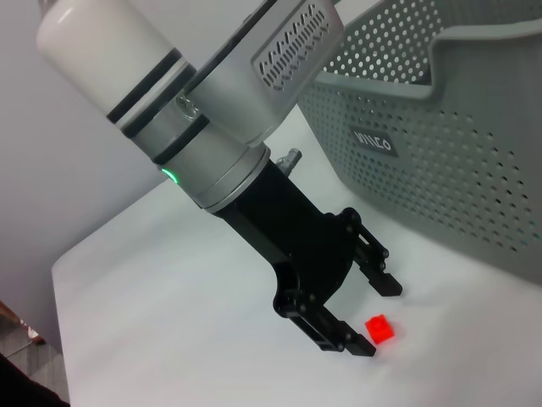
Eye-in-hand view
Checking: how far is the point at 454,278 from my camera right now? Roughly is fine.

0.39 meters

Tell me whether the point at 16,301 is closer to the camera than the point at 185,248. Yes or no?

No

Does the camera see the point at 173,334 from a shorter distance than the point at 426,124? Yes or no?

No

